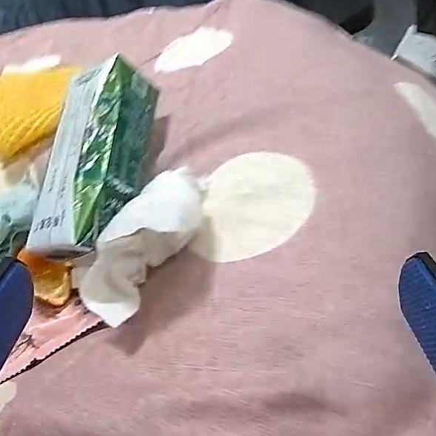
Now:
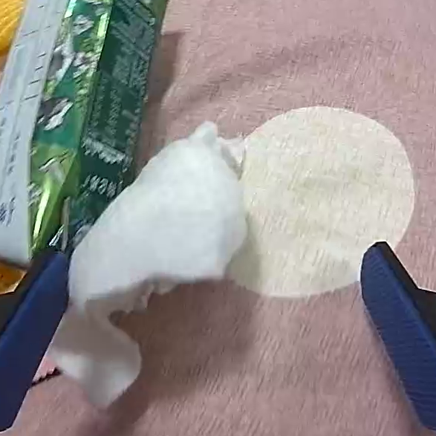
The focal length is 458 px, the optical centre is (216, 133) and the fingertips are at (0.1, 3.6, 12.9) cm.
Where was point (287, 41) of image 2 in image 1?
[237, 114]
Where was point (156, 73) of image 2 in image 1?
[152, 141]
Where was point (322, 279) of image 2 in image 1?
[252, 249]
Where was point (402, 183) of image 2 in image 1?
[307, 191]
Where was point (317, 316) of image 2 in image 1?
[248, 269]
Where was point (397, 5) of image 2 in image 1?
[319, 81]
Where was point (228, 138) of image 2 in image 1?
[198, 176]
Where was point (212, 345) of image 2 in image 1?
[185, 292]
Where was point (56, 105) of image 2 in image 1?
[89, 156]
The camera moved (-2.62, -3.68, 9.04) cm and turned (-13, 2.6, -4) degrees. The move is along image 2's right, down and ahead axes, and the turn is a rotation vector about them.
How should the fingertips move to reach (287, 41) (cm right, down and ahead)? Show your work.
In image 1: (237, 114)
Lens distortion: small
Without the rotation = (237, 114) rotated by (13, -2.6, 4) degrees = (222, 8)
Parallax in x = 222 − 287 = -65 px
Pixels from centre = 222 − 216 = 6 px
Depth = (focal length × move right − pixels from centre × move ahead) ÷ parallax = (458 × (-2.62) − 6 × 9.04) ÷ (-65) = (-1199.96 − 54.24) ÷ (-65) = -1254.2 ÷ (-65) = 19.3 cm
Right of the camera = (x − centre x) × depth ÷ focal length = (287 − 216) × 19.3 ÷ 458 = 3.0 cm
Down from the camera = (y − centre y) × depth ÷ focal length = (41 − 133) × 19.3 ÷ 458 = -3.9 cm
From the fingertips = (right, down, depth) − fingertips = (3.0, -3.9, 19.3) − (0.1, 3.6, 12.9) = (2.9, -7.5, 6.4) cm
Between the fingers? no
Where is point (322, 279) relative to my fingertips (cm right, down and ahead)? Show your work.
In image 1: (252, 249)
Lens distortion: noticeable, but triangulation still works here
Without the rotation = (252, 249) rotated by (13, -2.6, 4) degrees = (226, 144)
Parallax in y = 144 − 279 = -135 px
Pixels from centre = 144 − 133 = 11 px
Depth = (focal length × move down − pixels from centre × move ahead) ÷ parallax = (458 × (-3.68) − 11 × 9.04) ÷ (-135) = (-1685.44 − 99.44) ÷ (-135) = -1784.88 ÷ (-135) = 13.2 cm
Right of the camera ≈ 3.3 cm
Down from the camera ≈ 4.5 cm
From the fingertips = (right, down, depth) − fingertips = (3.3, 4.5, 13.2) − (0.1, 3.6, 12.9) = (3.2, 0.9, 0.3) cm
Between the fingers? maybe
